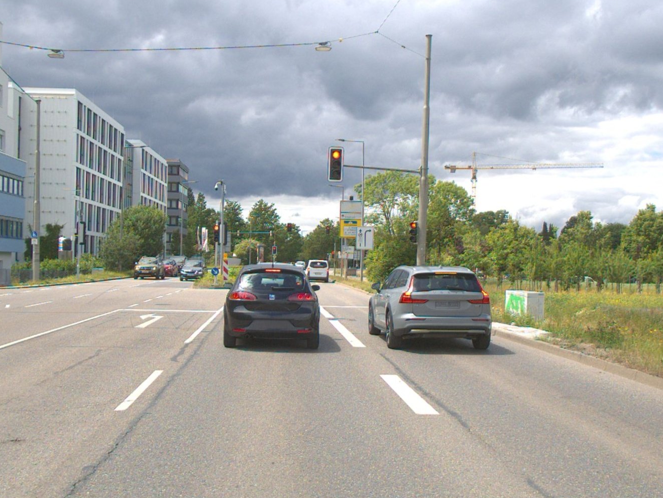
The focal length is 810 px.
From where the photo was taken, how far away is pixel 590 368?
12.3 meters

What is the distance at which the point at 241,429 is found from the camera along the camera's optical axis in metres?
7.53

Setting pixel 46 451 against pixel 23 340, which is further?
pixel 23 340

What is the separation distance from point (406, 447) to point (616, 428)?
229 cm

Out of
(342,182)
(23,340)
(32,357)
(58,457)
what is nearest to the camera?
(58,457)

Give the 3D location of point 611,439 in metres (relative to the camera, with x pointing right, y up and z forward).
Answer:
(2.50, -1.62, 7.33)

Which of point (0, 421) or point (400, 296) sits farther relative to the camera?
point (400, 296)

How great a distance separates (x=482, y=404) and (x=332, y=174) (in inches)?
1013

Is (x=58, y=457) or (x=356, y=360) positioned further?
(x=356, y=360)

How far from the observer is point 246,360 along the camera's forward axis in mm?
12516

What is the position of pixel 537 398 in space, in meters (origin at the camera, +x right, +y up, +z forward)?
(2.42, -1.67, 9.64)

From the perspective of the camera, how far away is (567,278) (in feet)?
263

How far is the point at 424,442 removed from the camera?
7.06 metres

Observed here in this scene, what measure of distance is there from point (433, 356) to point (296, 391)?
459 cm

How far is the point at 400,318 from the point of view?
566 inches

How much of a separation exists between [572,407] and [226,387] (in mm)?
4052

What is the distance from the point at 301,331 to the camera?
1364cm

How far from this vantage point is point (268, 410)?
8.44 meters

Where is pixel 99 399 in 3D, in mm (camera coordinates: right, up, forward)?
(-2566, -1590, 8852)

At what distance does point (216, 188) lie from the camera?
51.2 m

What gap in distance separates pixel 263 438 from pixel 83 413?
2113 mm

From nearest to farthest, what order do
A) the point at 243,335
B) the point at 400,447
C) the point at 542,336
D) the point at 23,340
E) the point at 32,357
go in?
the point at 400,447 < the point at 32,357 < the point at 243,335 < the point at 23,340 < the point at 542,336

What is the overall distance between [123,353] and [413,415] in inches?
254
